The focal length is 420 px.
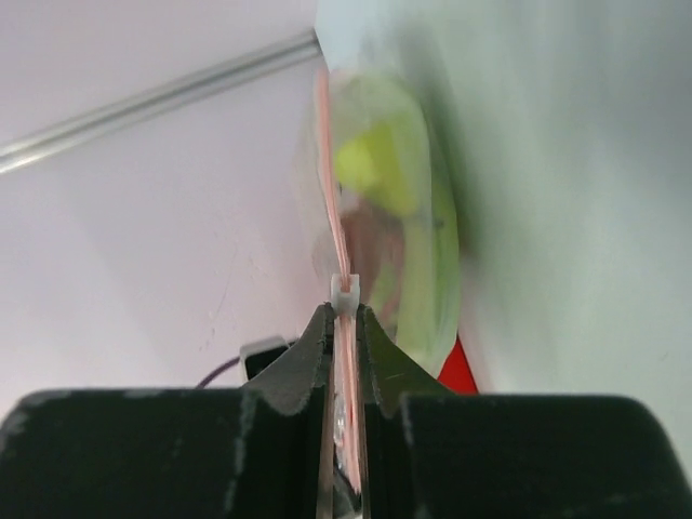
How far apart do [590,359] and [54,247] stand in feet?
2.344

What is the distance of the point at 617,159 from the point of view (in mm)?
152

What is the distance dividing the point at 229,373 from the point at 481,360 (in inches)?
18.12

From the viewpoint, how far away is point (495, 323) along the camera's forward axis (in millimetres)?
334

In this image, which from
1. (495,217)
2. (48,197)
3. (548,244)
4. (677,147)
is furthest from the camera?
(48,197)

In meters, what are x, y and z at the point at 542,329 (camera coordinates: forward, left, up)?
(0.260, -0.123, -0.044)

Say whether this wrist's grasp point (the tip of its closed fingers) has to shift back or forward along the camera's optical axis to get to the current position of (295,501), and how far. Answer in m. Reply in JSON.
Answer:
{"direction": "back", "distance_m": 0.099}

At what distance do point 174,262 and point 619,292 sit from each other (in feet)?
2.068

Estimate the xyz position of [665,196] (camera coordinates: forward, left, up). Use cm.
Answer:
(13.9, -10.7, 2.1)

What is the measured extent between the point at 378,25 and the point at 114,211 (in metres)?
0.499

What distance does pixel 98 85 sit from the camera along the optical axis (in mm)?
516

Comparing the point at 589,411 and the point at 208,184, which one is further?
the point at 208,184

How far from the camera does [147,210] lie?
654 millimetres

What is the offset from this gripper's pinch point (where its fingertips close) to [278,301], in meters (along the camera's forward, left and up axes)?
(0.566, 0.110, -0.054)

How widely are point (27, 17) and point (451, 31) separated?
0.354 m

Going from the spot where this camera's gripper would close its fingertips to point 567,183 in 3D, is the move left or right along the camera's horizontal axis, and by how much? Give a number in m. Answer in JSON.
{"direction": "right", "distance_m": 0.100}

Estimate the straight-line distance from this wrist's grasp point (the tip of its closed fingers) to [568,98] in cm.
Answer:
12.1

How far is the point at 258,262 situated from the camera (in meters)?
0.697

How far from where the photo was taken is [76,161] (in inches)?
24.64

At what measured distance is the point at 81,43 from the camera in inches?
16.26

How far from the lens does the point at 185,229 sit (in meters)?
0.669

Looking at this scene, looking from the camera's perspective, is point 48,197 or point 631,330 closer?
point 631,330

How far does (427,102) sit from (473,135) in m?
0.062

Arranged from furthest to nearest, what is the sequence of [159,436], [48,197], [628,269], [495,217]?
[48,197]
[495,217]
[628,269]
[159,436]

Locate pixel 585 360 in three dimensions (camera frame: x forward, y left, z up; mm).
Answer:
(225, -131, -55)

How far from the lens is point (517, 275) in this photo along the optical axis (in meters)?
0.267
